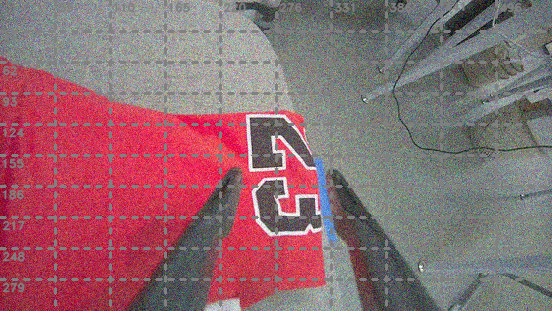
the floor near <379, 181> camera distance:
86.6 centimeters
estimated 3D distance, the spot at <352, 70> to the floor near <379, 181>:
54.0 centimeters
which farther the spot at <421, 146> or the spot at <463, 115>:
the spot at <463, 115>
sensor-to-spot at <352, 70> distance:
101.5 centimeters
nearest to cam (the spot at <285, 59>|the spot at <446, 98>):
the spot at <285, 59>
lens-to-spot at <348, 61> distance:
101.9 centimeters
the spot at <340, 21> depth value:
102.6 centimeters
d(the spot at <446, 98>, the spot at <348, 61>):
65.2 centimeters
